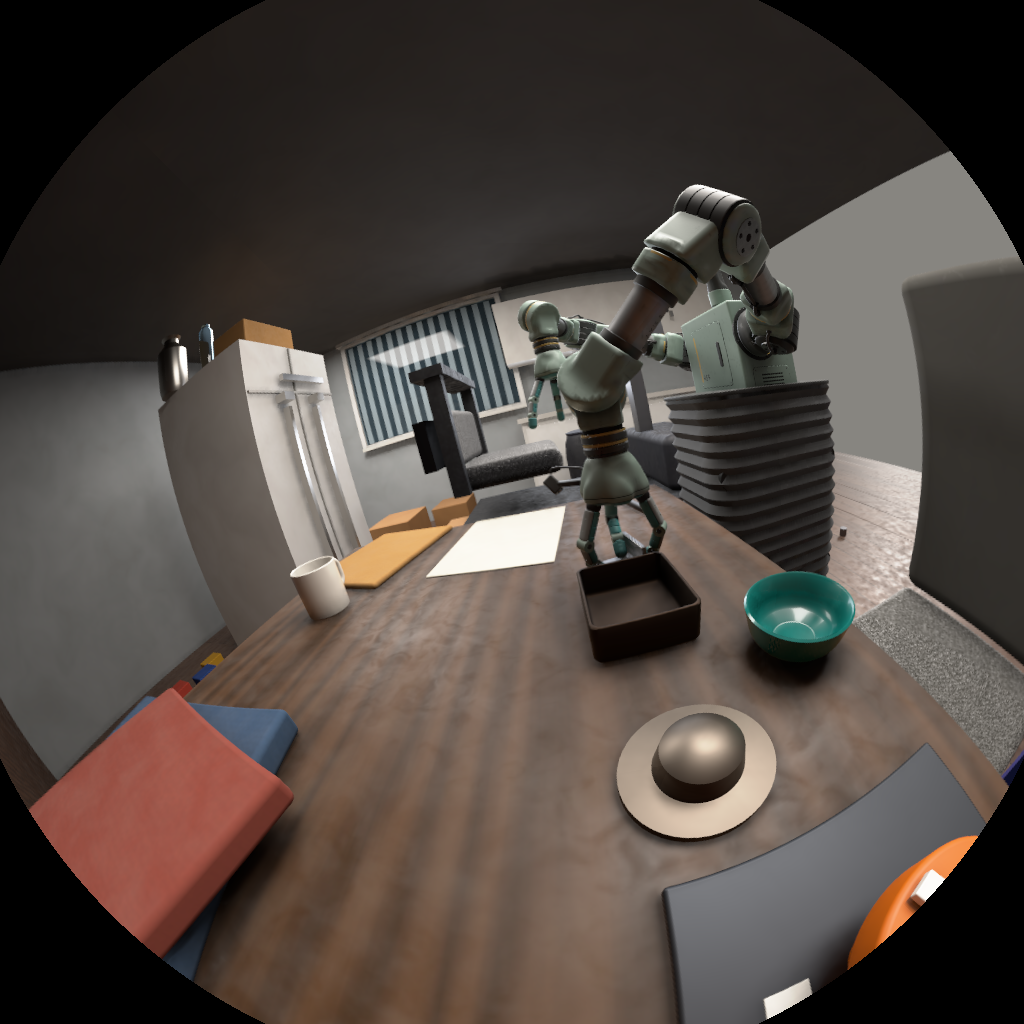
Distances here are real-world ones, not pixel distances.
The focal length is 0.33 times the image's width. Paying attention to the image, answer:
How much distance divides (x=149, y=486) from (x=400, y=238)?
9.732 feet

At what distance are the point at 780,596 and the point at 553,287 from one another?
14.252 ft

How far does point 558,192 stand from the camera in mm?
1734

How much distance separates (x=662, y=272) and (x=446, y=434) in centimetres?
130.3

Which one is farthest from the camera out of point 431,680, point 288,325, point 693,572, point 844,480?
point 288,325

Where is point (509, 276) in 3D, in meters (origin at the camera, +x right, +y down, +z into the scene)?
(-0.028, -2.668, 3.250)

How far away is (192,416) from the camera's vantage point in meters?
1.40

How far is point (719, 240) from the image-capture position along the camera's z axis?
0.24 metres

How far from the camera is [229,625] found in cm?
180.0

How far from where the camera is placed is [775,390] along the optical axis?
0.57 m

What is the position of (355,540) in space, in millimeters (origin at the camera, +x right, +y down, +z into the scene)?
(-1062, 193, 2155)

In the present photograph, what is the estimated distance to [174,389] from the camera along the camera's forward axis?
134.0cm

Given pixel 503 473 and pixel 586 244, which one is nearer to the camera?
pixel 503 473

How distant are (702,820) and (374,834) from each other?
216 mm

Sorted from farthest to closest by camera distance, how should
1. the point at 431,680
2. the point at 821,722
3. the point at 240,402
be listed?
1. the point at 240,402
2. the point at 431,680
3. the point at 821,722

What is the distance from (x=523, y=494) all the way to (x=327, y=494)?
130.3cm

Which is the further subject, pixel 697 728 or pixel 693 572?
pixel 693 572

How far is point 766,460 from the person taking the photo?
24.06 inches

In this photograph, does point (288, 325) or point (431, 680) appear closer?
point (431, 680)

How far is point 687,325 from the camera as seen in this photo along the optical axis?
75.9cm

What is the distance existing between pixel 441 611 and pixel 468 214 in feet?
9.07

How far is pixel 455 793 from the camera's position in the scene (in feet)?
0.62

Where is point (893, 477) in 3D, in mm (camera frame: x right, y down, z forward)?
(3586, -324, 1752)
